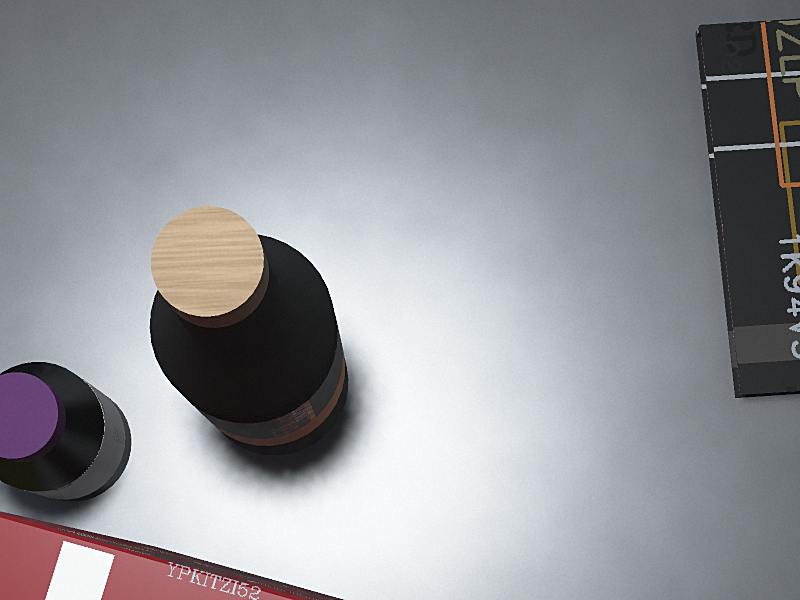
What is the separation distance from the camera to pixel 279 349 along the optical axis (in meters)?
0.469

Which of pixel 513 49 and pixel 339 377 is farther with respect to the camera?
pixel 513 49

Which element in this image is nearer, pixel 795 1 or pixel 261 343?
pixel 261 343

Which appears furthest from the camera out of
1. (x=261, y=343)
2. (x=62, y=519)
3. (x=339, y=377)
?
(x=62, y=519)

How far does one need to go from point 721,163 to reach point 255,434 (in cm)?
23.2

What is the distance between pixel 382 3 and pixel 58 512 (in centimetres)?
25.5

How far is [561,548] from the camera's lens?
62.3 cm

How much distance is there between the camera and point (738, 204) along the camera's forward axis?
25.14 inches

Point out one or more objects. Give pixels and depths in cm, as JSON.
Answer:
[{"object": "bottle", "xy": [246, 332], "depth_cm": 44.0}]

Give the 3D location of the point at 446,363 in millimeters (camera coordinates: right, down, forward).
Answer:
(19, 26, 637)

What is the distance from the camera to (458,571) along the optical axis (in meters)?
0.621

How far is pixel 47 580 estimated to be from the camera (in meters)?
0.340

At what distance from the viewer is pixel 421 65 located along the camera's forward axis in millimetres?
662

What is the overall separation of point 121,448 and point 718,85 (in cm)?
28.8

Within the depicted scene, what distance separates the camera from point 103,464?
0.587 m

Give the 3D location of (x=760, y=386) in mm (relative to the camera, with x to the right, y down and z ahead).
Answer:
(146, 35, 624)

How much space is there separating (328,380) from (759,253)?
8.15 inches

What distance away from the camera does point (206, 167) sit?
25.71 inches
